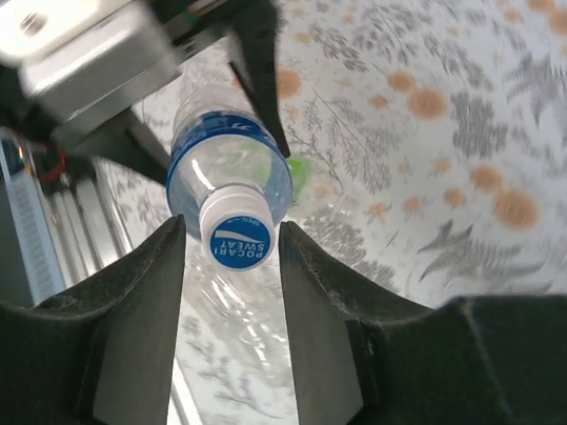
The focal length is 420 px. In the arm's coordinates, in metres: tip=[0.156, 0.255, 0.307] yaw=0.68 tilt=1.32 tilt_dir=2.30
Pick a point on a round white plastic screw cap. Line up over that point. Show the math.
Round white plastic screw cap: at (237, 229)
Going straight down, the gripper lands at: (238, 239)
Gap right in the image ≈ -0.001 m
Gap up in the image ≈ 0.003 m
Image right, in the arm's axes = (cos(yaw), sin(yaw)) = (cos(0.68), sin(0.68)) = (0.778, 0.629)
Image up, in the arm's axes = (-sin(yaw), cos(yaw)) = (-0.629, 0.778)
Move = gap right × image right + gap up × image up = -0.001 × (0.778, 0.629) + 0.003 × (-0.629, 0.778) = (-0.003, 0.002) m
New position = tip + move = (0.156, 0.255) + (-0.003, 0.002) = (0.153, 0.257) m
Distance to move = √((-0.003)² + 0.002²) = 0.004 m
Lined up to begin with (within 0.02 m)? 0.004 < 0.02, so yes
